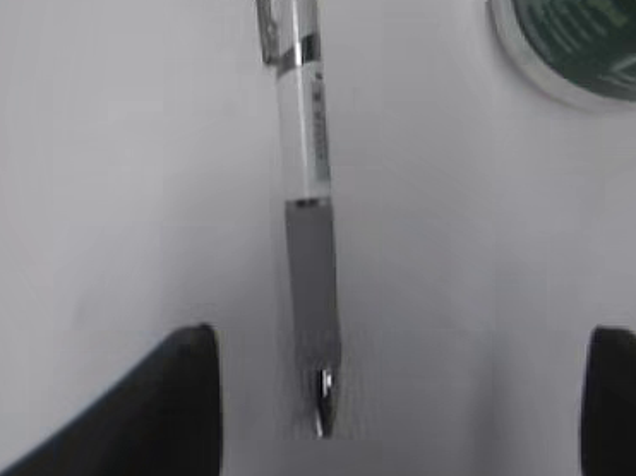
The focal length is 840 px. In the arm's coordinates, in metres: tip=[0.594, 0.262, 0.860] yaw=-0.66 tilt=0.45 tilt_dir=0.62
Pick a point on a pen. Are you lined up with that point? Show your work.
Pen: pixel (306, 125)
Going straight down, the gripper lands at: (347, 329)
Error right in the picture ≈ -0.011 m
Error up in the picture ≈ 0.048 m
Picture right, in the arm's axes = (cos(yaw), sin(yaw)) = (cos(-0.66), sin(-0.66)) = (0.790, -0.613)
Picture up, in the arm's axes = (-sin(yaw), cos(yaw)) = (0.613, 0.790)
Move = error right * picture right + error up * picture up = -0.011 * (0.790, -0.613) + 0.048 * (0.613, 0.790) = (0.021, 0.045) m
Goal = tip + move = (0.594, 0.262) + (0.021, 0.045) = (0.615, 0.307) m
Distance to move = sqrt(0.021^2 + 0.045^2) = 0.050 m
Lined up (within 0.02 m)? 0.050 >= 0.02, so no
